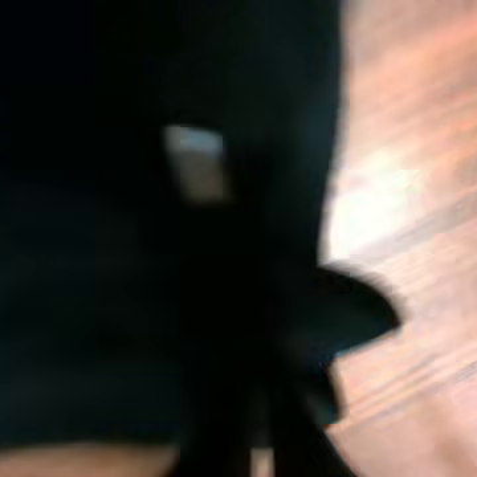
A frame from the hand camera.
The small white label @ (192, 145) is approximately 1.8cm in width.
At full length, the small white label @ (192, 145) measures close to 2.8cm.
